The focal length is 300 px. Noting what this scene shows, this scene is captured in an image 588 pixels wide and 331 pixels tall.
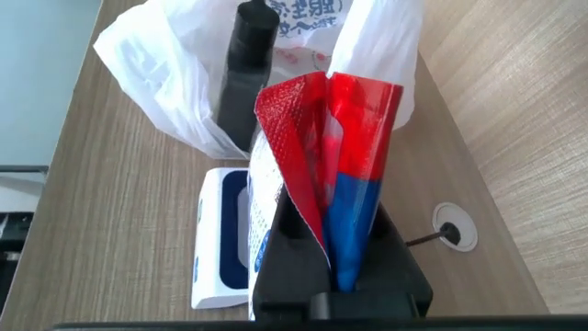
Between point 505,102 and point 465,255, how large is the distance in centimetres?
19.4

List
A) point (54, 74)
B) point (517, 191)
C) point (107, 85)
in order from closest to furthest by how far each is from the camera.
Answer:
point (107, 85)
point (517, 191)
point (54, 74)

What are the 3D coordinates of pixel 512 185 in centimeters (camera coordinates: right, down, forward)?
(25.8, 2.5, 35.5)

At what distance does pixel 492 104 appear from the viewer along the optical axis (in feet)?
1.262

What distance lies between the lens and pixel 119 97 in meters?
0.298

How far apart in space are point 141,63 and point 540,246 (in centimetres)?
44.0

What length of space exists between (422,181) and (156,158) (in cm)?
29.4

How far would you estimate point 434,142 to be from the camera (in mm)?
407

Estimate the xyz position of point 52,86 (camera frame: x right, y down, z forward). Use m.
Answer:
(-0.894, -0.285, 1.101)

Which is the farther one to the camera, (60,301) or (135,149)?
(135,149)

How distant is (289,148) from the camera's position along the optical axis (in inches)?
2.72

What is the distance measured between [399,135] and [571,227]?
196 mm

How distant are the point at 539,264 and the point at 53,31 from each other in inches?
65.89

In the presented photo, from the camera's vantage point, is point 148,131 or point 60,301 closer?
point 60,301

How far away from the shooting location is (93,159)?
257mm

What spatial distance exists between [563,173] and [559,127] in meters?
0.048

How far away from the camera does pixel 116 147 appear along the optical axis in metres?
0.269

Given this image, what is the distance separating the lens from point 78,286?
0.683 ft

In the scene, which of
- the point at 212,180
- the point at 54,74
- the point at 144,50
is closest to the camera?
the point at 212,180

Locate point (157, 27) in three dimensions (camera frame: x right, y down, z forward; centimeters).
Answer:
(-11.0, -11.0, 24.1)

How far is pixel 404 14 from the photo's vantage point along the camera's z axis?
0.303 m

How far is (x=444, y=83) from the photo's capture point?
1.522 feet

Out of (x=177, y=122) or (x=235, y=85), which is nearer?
(x=235, y=85)
